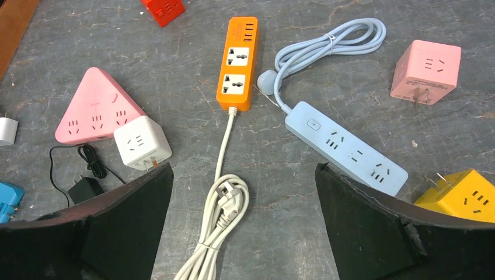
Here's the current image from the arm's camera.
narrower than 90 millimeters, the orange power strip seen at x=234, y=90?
Yes.

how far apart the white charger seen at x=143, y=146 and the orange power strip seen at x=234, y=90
Around 154 millimeters.

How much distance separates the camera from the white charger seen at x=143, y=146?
Around 349 millimeters.

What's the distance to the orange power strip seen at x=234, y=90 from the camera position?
Around 384 millimeters.

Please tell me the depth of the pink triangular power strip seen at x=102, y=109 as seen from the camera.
Around 400 millimeters.

